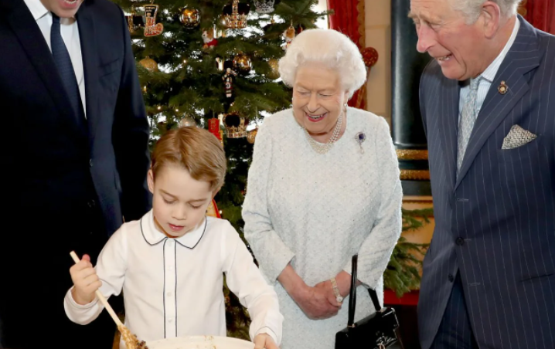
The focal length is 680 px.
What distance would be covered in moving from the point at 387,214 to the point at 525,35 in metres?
0.80

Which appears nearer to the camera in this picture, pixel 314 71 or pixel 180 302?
pixel 180 302

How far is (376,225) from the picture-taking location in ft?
7.59

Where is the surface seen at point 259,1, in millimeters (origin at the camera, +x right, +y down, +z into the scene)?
(-93, -885, 3472)

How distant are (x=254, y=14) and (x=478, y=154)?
2378 mm

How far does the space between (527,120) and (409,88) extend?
3564 mm

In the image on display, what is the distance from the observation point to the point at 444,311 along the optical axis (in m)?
1.89

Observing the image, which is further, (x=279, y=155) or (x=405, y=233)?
(x=405, y=233)

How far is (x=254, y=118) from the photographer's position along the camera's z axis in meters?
3.39

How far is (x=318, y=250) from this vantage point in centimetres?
228

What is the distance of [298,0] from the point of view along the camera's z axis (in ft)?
11.7

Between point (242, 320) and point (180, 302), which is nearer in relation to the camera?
point (180, 302)

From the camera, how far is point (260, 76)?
362cm

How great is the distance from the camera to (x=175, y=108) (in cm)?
340

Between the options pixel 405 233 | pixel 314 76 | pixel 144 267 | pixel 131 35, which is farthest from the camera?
pixel 405 233

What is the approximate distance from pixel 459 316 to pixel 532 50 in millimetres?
738

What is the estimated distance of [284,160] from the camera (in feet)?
7.56

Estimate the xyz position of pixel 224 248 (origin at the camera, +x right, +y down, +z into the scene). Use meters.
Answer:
(-0.14, 0.19, 1.77)

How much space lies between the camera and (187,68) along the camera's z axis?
3.48m

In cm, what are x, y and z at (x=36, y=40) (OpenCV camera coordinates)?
(-64, -36, 179)

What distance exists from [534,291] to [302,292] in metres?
0.75

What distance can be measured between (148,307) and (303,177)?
763mm

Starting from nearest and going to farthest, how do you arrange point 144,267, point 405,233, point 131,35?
point 144,267
point 131,35
point 405,233
